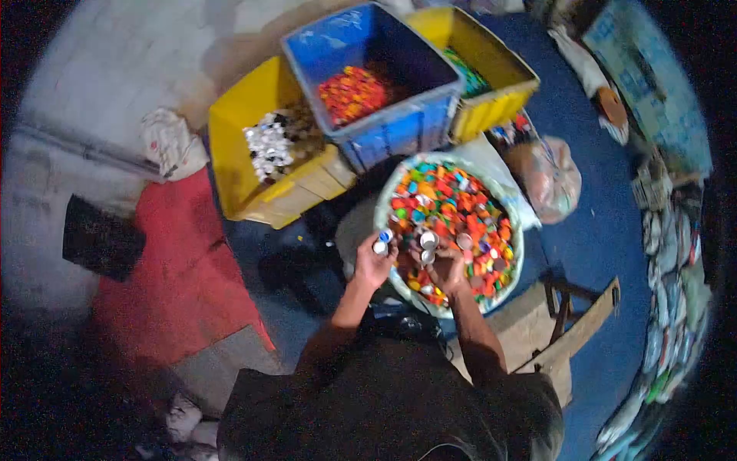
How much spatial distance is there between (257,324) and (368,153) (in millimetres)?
1418

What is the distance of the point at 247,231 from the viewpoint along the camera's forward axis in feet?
4.948

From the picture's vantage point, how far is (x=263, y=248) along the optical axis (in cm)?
148.1

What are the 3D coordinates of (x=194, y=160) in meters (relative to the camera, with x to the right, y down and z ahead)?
(-1.246, -0.532, 1.389)

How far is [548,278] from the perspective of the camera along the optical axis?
1204 millimetres

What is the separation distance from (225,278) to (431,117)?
1.690m

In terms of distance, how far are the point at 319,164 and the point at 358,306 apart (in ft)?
1.420

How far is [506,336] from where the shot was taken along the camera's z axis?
1.125 meters

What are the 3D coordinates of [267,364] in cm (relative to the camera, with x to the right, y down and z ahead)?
(-66.7, 94.7, 139.5)

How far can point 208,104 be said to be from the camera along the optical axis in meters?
1.179

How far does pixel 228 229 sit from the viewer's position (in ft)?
5.109

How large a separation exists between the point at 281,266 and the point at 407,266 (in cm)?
107.7

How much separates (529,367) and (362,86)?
142.6cm

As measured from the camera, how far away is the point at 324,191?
839mm

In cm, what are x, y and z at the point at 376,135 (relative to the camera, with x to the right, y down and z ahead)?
(4.5, -27.0, 62.3)

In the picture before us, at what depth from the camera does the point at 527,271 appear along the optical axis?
1257 mm

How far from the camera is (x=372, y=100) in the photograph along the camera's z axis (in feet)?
2.984
